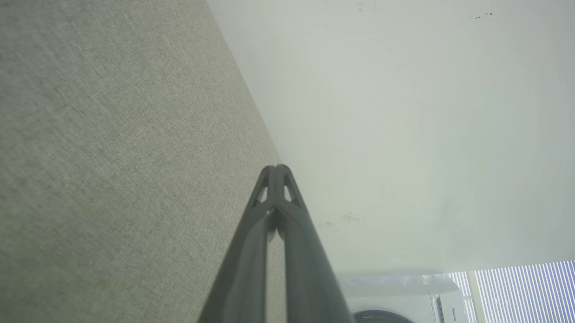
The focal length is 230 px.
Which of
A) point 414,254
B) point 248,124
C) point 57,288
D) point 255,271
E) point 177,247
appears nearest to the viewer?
point 255,271

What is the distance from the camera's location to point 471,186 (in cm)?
75.6

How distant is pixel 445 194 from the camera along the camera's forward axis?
78.9cm

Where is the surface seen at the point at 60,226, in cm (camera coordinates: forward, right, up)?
(11.8, -12.4, -3.6)

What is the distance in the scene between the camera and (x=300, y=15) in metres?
0.504

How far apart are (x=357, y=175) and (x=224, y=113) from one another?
59.8cm

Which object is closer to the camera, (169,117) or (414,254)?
(169,117)

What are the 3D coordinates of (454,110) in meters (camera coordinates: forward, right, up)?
(0.604, 0.455, 0.139)

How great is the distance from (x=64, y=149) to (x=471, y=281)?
4.306 ft

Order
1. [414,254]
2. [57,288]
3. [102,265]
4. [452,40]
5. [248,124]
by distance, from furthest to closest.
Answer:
[414,254] > [452,40] > [248,124] > [102,265] > [57,288]

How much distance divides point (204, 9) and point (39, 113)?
0.862ft

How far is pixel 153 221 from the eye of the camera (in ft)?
0.562

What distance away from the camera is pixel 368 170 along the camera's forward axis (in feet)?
2.503

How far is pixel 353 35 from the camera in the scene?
51.8 cm

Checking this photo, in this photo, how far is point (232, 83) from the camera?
328 millimetres

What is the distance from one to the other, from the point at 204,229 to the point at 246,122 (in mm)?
179

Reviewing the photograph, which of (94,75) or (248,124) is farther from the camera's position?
(248,124)

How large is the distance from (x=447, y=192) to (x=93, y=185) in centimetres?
94.1

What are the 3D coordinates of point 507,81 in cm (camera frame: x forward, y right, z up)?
(54.1, 55.5, 20.2)

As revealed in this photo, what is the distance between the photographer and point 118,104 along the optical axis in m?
0.159

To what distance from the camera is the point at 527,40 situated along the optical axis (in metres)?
0.481

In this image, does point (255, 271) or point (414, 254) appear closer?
point (255, 271)

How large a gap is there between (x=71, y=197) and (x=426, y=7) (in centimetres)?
65.4
